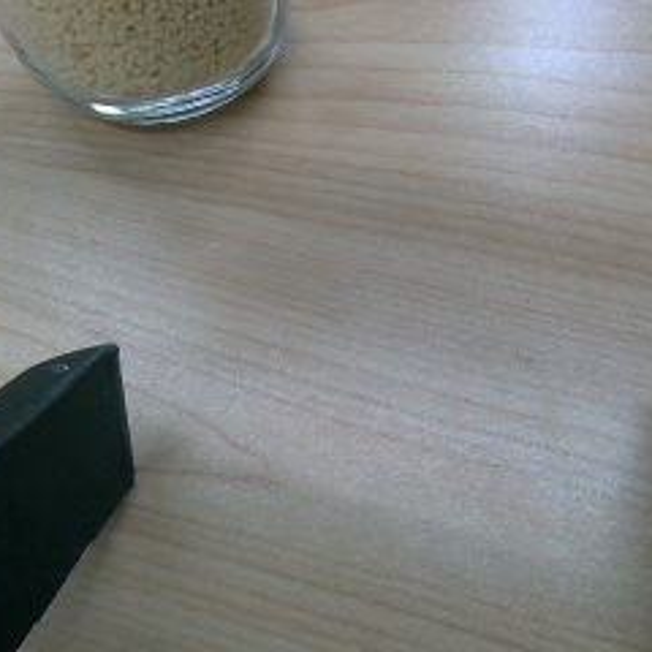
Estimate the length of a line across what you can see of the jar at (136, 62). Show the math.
Actual size: about 4.8 cm
Opposite edges: (23, 62), (270, 62)
Size in the image = 270 - 23 = 247 px
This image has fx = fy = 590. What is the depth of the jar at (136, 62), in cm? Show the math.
Distance from the camera = focal length * actual size / size in the image = 590 * 4.8 / 247 = 11.5 cm
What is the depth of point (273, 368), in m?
0.10
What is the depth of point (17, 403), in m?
0.07
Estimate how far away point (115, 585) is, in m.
0.09
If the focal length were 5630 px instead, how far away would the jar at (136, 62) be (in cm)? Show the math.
Distance from the camera = focal length * actual size / size in the image = 5630 * 4.8 / 247 = 109.4 cm
